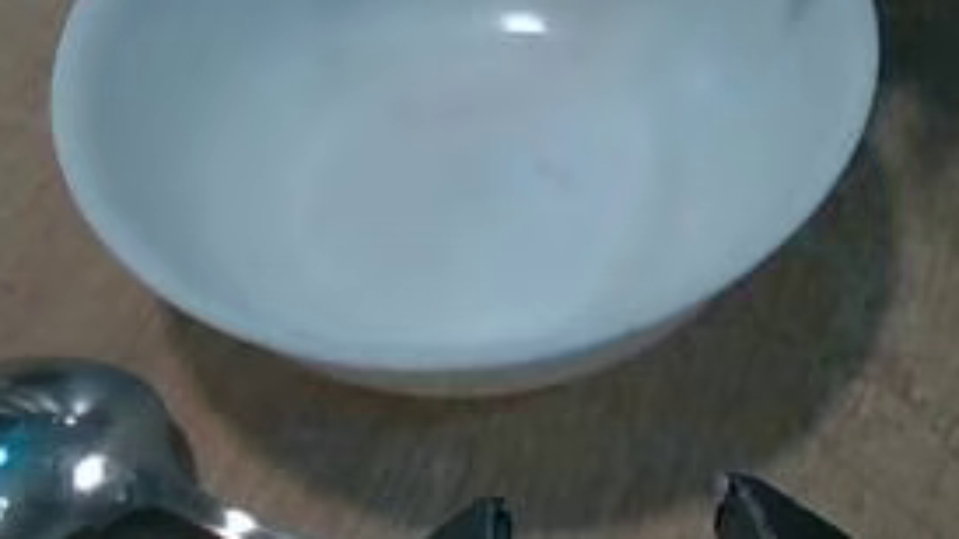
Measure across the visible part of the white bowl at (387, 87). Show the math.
Physical span ≈ 15.3 cm
Edges: (54, 87), (873, 87)
Span in the image = 873 - 54 = 819 px
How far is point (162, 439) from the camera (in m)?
0.265
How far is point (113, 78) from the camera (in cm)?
28.1
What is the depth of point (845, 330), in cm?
28.3
